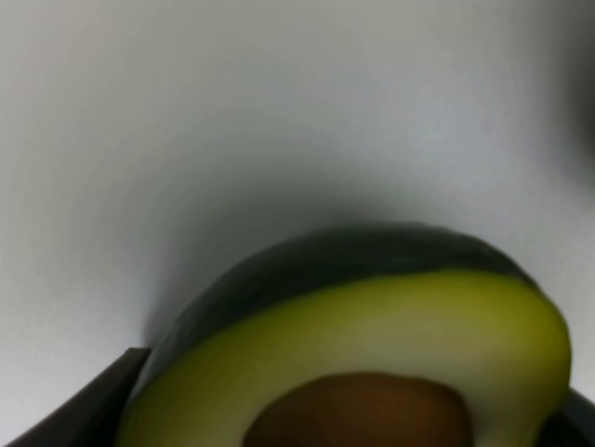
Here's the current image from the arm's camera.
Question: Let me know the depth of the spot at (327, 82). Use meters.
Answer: 0.101 m

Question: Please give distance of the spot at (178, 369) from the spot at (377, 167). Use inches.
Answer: 2.1 in

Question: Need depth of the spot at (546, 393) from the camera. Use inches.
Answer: 3.1 in

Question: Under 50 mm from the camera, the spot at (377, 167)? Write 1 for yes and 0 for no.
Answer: 0

